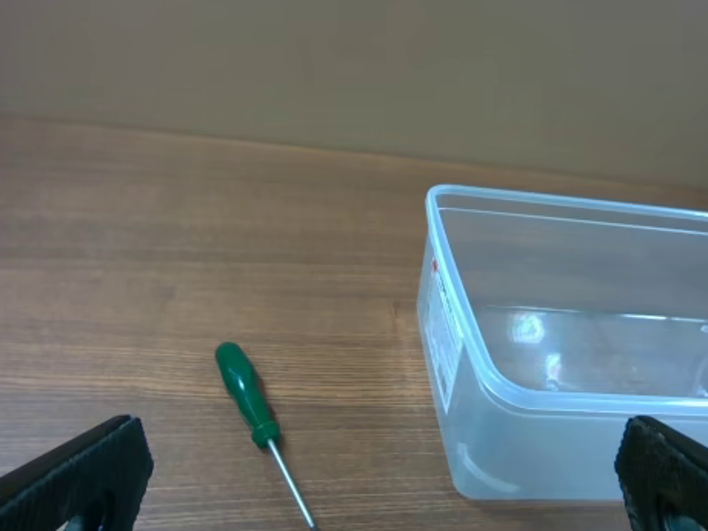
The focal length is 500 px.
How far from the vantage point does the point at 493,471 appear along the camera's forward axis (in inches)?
9.12

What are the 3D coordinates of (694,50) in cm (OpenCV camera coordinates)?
(39.8, -25.2, 55.1)

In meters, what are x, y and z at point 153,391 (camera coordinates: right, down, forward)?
(-0.115, 0.072, 0.294)

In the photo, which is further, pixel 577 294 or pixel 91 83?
pixel 91 83

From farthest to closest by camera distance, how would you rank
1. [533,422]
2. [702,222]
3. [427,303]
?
1. [702,222]
2. [427,303]
3. [533,422]

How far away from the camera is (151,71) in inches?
21.58

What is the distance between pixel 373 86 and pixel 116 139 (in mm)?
284

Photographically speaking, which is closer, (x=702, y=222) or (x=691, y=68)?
(x=702, y=222)

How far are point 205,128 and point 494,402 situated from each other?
499 mm

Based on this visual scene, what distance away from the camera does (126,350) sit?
1.040 ft

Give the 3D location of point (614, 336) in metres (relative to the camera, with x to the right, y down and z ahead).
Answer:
(0.205, 0.056, 0.377)

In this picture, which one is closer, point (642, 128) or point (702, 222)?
point (702, 222)

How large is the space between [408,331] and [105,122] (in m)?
0.44

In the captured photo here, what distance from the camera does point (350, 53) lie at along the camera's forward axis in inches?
21.45

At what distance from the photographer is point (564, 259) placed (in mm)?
359

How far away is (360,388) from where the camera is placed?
31.2 centimetres

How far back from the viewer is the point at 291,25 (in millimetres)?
527

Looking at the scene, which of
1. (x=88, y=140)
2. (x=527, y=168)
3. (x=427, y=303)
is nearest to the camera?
(x=427, y=303)

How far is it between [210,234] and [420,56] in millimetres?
308

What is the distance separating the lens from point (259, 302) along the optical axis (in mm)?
366

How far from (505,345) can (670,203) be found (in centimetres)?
41.1

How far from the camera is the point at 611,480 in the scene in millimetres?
238

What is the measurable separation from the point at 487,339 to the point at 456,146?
32.6cm
